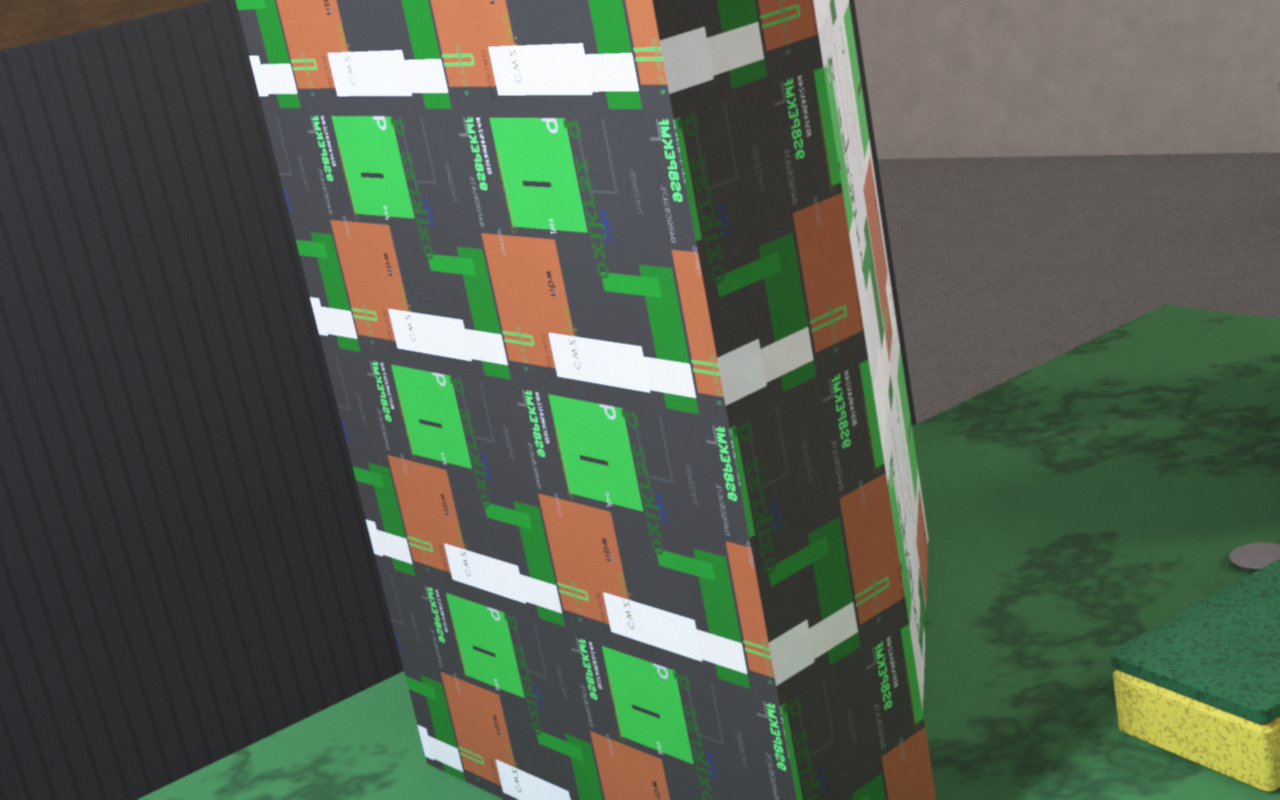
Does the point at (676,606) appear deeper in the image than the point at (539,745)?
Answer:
no
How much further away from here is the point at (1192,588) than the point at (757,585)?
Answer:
The additional distance from the camera to the point at (1192,588), beyond the point at (757,585), is 19.0 cm.
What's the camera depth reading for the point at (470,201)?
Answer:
The depth at the point at (470,201) is 49.5 cm.
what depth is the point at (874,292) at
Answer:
The estimated depth of the point at (874,292) from the camera is 61.7 cm.
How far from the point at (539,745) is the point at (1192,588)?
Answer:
The actual distance between the point at (1192,588) and the point at (539,745) is close to 24.3 cm.
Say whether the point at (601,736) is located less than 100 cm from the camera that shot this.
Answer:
yes
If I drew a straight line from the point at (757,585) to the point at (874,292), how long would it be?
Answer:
The distance of the point at (757,585) from the point at (874,292) is about 18.4 cm.
